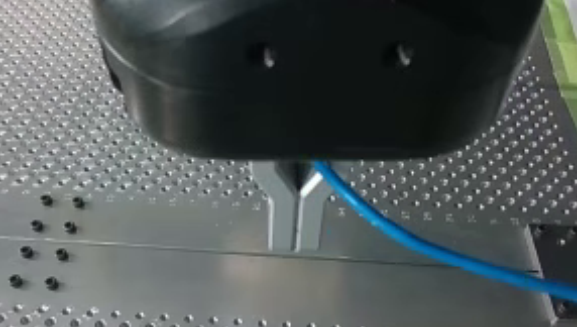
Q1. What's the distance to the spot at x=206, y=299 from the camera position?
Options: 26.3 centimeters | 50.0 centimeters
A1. 50.0 centimeters

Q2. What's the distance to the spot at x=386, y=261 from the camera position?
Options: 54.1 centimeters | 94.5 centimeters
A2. 54.1 centimeters

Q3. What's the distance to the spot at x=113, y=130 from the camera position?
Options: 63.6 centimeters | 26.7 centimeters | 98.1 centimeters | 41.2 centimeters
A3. 63.6 centimeters

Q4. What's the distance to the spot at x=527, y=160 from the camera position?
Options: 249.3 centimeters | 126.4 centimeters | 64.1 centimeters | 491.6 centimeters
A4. 64.1 centimeters

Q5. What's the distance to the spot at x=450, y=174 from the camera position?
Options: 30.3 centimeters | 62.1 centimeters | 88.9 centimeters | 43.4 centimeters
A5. 62.1 centimeters

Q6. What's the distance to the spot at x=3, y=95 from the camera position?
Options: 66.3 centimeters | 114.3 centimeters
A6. 66.3 centimeters

